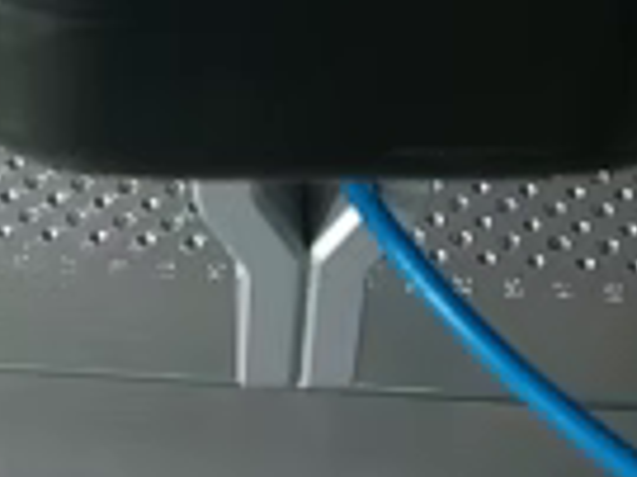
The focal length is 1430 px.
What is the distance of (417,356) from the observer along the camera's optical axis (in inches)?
22.15

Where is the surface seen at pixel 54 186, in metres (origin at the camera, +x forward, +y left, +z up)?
(0.608, 0.113, 0.022)

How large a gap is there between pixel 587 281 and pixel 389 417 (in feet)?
0.36

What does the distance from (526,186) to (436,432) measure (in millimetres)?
138

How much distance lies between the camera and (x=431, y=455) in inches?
20.93

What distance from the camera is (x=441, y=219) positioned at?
2.011 feet

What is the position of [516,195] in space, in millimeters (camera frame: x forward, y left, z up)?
(627, -84, 18)

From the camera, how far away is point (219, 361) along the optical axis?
0.55 meters

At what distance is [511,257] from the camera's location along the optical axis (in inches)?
23.71

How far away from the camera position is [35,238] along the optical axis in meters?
0.59

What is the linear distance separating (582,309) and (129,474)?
7.73 inches

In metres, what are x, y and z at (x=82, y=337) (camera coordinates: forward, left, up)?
(0.554, 0.092, -0.039)

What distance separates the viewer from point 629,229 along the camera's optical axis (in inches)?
24.32

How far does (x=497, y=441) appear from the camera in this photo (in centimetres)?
53.9

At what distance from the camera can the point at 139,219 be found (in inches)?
23.61
